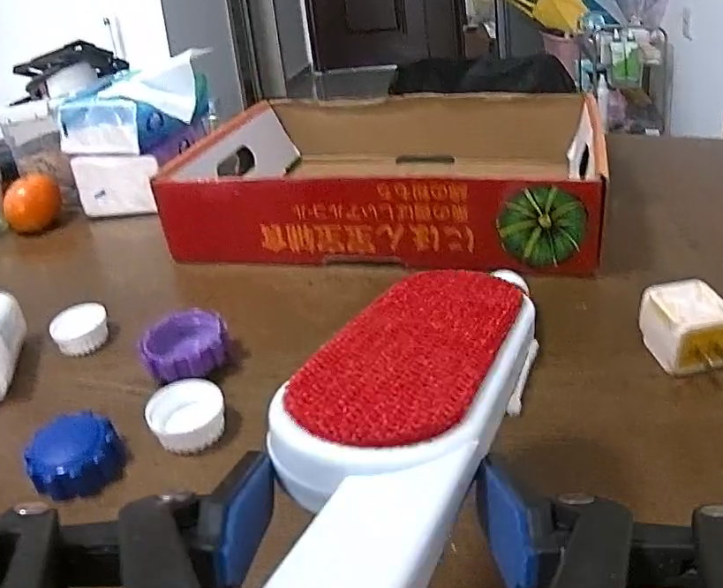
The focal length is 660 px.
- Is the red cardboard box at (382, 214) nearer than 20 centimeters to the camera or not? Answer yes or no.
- no
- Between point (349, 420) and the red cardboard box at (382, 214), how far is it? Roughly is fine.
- 31 centimeters
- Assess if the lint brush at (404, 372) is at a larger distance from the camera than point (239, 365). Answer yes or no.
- no
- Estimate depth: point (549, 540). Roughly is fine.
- 9 centimeters
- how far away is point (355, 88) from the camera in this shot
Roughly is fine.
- 423 centimeters
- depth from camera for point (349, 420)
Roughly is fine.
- 14 centimeters
